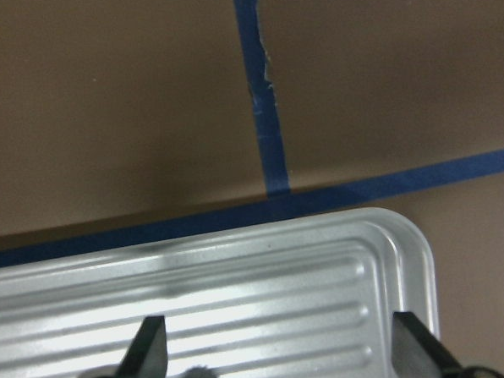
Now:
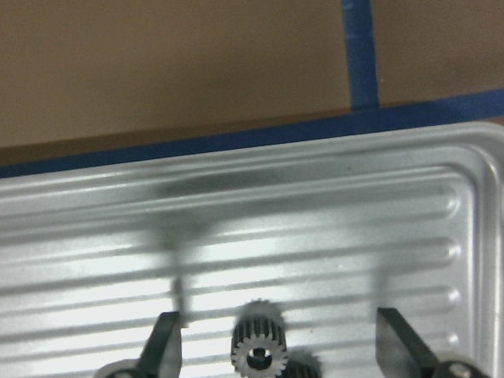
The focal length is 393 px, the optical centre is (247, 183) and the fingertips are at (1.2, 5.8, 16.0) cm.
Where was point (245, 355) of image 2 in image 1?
out of view
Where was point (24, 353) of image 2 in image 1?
out of view
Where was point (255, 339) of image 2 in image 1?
out of view
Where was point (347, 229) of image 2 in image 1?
[271, 299]
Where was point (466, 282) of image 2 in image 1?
[377, 338]
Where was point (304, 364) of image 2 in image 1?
out of view
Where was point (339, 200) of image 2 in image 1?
[262, 274]
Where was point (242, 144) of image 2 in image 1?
[181, 230]
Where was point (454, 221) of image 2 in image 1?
[362, 287]
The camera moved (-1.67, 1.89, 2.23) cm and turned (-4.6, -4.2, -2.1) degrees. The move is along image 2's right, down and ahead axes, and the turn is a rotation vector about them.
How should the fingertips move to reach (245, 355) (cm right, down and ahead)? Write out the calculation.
In image 1: out of view, so can't triangulate
Depth ≈ 14.5 cm
Right of the camera = (x - centre x) × depth / focal length = (245 - 247) × 14.5 / 393 = -0.1 cm
Down from the camera = (y - centre y) × depth / focal length = (355 - 183) × 14.5 / 393 = 6.3 cm
From the fingertips = (right, down, depth) - fingertips = (-0.1, 6.3, 14.5) - (1.2, 5.8, 16.0) = (-1.3, 0.5, -1.5) cm
Between the fingers? yes
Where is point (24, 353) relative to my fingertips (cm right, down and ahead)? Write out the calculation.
In image 1: out of view, so can't triangulate
Depth ≈ 15.5 cm
Right of the camera = (x - centre x) × depth / focal length = (24 - 247) × 15.5 / 393 = -8.8 cm
Down from the camera = (y - centre y) × depth / focal length = (353 - 183) × 15.5 / 393 = 6.7 cm
From the fingertips = (right, down, depth) - fingertips = (-8.8, 6.7, 15.5) - (1.2, 5.8, 16.0) = (-10.0, 0.9, -0.5) cm
Between the fingers? no
